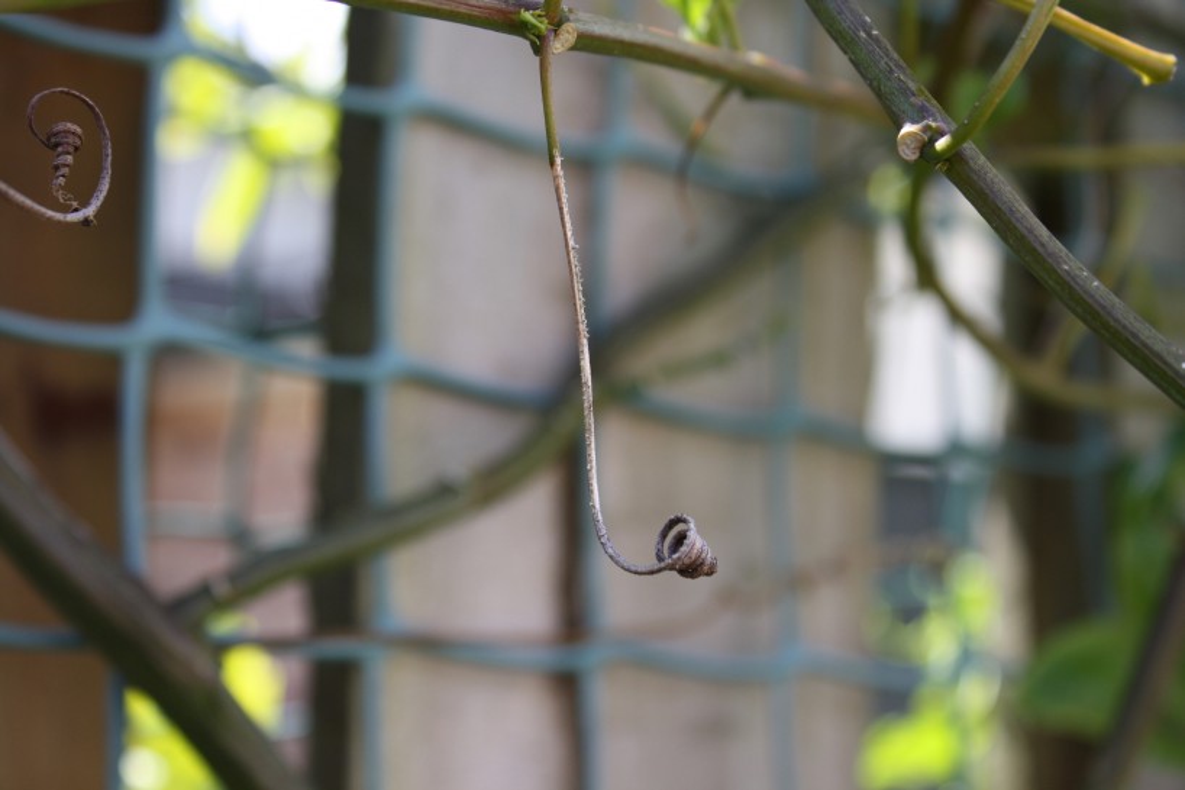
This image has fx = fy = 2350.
Operator: Is the diagonal vine branch near [535, 441] or is the sunlit leaf near [231, 208] the farther one from the camera?
Robot: sunlit leaf
Operator: I'm wondering how far the diagonal vine branch near [535, 441] is from the sunlit leaf near [231, 208]. [inches] A rough figure will do. Digits only.
Robot: 10
